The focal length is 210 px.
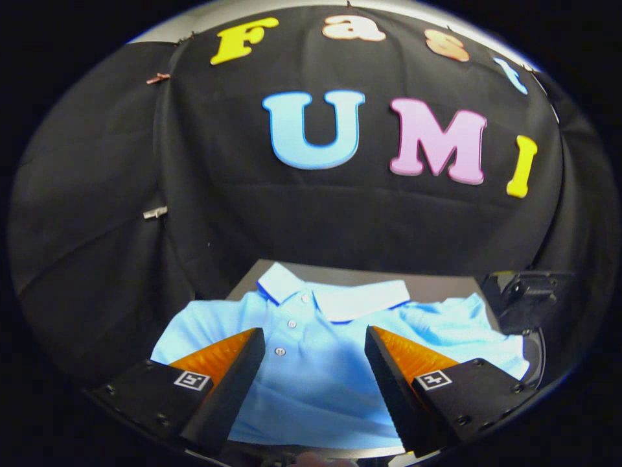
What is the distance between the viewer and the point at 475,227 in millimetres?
672

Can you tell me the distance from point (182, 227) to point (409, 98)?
0.990m

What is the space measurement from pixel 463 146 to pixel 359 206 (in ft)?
1.576

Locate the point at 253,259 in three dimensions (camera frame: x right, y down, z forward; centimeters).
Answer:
(-23.4, 12.1, 83.9)

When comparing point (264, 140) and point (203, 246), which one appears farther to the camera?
point (203, 246)

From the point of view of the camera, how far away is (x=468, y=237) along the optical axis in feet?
2.284

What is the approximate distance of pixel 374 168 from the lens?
2.107ft

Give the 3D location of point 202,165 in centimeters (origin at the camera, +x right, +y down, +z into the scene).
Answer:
(-40.0, -28.9, 67.5)

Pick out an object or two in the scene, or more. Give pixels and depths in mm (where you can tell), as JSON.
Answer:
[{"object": "grey table", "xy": [448, 287], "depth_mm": 263}, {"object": "light blue polo shirt", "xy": [319, 363]}, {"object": "metal clip", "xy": [155, 212], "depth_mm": 645}]

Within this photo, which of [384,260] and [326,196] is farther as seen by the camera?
[384,260]

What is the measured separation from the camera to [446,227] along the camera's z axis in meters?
0.696

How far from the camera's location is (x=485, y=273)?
2.454 ft

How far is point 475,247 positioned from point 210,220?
1107 millimetres

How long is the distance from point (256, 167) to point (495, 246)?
105.8cm

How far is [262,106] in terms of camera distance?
0.566 meters

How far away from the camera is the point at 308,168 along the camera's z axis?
0.658m

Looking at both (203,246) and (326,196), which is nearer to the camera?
(326,196)

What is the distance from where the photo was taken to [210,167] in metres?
0.675
